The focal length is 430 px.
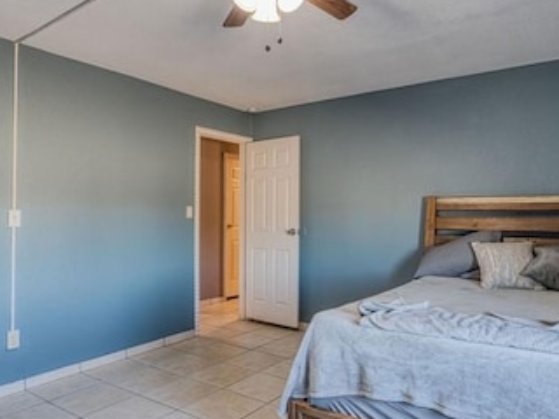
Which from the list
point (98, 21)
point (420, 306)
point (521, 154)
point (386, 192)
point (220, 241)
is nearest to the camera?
point (420, 306)

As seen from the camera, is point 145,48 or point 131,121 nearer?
point 145,48

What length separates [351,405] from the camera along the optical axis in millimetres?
1920

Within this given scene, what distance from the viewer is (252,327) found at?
15.8 feet

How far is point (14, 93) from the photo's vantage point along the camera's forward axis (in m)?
3.10

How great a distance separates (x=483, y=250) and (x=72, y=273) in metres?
3.12

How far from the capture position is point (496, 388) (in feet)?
5.09

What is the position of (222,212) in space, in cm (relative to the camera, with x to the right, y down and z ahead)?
(-81, 4, 624)

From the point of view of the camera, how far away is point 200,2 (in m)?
2.44

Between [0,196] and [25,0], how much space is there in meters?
1.32

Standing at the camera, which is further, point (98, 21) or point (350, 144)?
point (350, 144)

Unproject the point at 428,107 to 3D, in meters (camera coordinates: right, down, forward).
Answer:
(1.36, -0.93, 3.92)

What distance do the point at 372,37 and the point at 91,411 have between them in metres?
3.08

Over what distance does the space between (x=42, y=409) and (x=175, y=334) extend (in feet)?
5.03

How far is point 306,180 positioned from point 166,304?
1924 millimetres

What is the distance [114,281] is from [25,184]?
3.53 feet

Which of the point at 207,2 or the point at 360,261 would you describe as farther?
the point at 360,261

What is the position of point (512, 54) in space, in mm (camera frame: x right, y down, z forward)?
(1770, -1171, 3251)

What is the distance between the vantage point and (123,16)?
8.71 ft

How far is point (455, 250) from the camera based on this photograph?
3.38m

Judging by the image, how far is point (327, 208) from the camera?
179 inches

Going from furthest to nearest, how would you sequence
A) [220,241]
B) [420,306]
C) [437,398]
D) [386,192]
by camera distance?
[220,241]
[386,192]
[420,306]
[437,398]

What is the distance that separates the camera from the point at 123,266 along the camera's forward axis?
380cm
